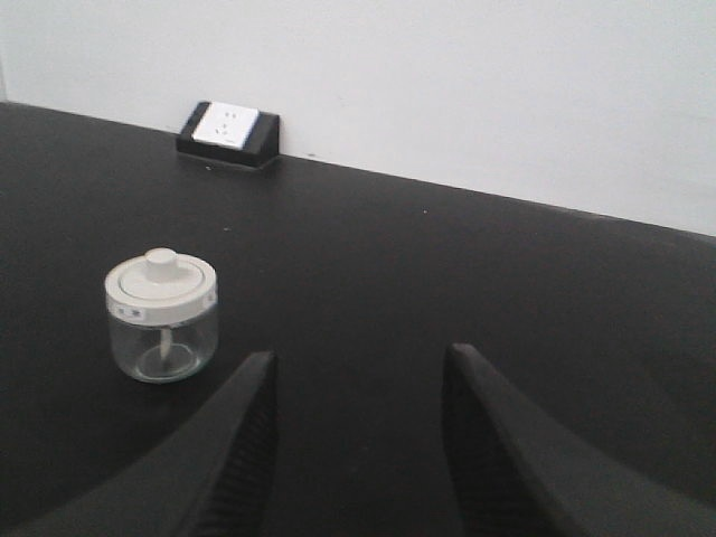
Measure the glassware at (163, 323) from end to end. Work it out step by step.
Physical size ≈ 10.7 cm
Opposite edges: (158, 248), (167, 382)
Apparent size = √((167 − 158)² + (382 − 248)²) = 134 px
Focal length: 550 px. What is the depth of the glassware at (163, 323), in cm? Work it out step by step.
Depth = focal length × physical size / apparent size = 550 × 10.7 / 134 = 43.9 cm
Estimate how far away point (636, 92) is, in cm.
77.9
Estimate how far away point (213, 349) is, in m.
0.461
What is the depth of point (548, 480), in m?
0.070
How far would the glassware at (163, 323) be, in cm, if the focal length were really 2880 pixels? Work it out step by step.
Depth = focal length × physical size / apparent size = 2880 × 10.7 / 134 = 230.0 cm
